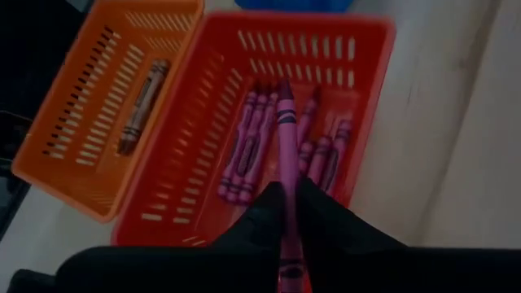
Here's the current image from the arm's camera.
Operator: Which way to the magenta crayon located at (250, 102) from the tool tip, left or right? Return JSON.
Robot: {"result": "left"}
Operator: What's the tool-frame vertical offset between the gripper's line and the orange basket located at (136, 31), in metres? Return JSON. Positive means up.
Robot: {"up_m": 0.070}
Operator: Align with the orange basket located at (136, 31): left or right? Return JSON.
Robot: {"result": "left"}
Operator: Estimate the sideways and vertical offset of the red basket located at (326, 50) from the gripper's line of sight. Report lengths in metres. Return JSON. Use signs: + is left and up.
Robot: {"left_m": -0.025, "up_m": 0.055}
